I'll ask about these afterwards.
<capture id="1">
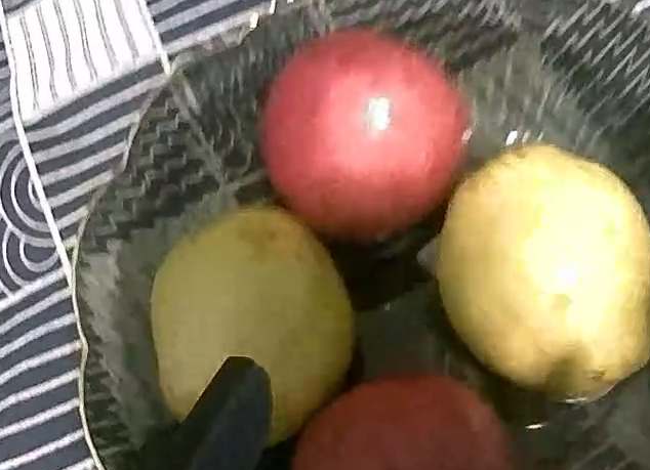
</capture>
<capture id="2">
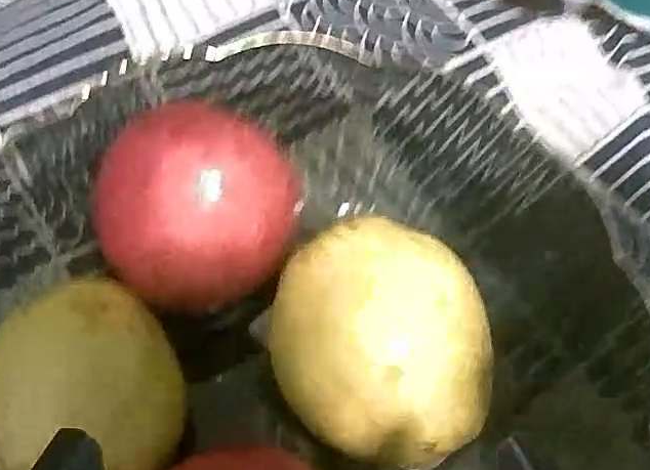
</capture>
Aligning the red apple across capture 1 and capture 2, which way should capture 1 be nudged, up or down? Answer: Down
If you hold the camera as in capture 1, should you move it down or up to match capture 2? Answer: Up
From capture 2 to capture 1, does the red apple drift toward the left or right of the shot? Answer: Right
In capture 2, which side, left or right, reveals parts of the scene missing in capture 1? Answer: Right
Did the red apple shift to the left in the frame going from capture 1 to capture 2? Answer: Yes
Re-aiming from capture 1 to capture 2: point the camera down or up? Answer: Up
